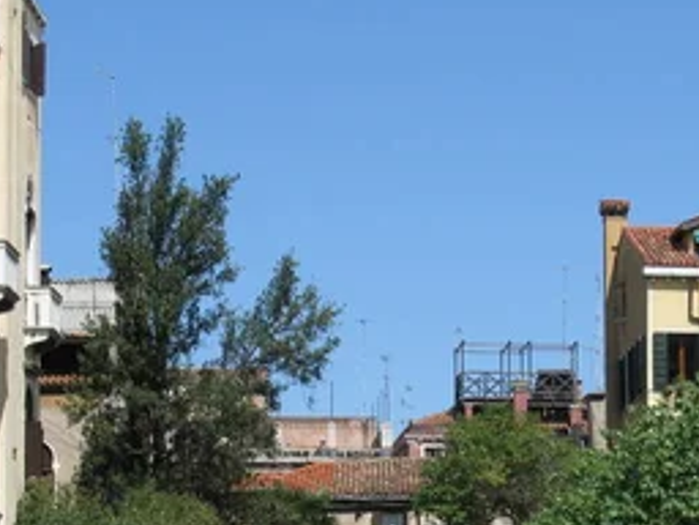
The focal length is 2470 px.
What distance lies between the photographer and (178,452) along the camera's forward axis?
4341cm

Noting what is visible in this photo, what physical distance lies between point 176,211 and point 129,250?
42.6 inches

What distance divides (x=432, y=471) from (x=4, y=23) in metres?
16.3

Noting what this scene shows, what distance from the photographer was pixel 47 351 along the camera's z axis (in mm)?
45776

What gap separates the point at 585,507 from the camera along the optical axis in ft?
94.1

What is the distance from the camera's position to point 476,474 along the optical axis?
5053 cm

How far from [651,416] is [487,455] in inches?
866

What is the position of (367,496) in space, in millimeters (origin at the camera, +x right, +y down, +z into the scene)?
(377, 5051, 53344)

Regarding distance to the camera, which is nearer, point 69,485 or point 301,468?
point 69,485

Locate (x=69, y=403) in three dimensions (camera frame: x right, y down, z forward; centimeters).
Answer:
(-490, 247, 4362)

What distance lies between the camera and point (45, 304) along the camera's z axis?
40673 millimetres

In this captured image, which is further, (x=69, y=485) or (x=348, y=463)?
(x=348, y=463)

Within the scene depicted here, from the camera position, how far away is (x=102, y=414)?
1692 inches

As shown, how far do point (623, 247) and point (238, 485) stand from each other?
11265 mm

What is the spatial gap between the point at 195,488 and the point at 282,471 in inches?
685

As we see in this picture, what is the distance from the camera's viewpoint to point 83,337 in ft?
148

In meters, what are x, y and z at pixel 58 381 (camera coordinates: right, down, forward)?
(-5.43, 2.23, 46.55)

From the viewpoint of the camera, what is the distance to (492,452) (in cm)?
5106

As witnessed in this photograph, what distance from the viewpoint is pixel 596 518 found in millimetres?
28426

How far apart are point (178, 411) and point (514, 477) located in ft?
34.1
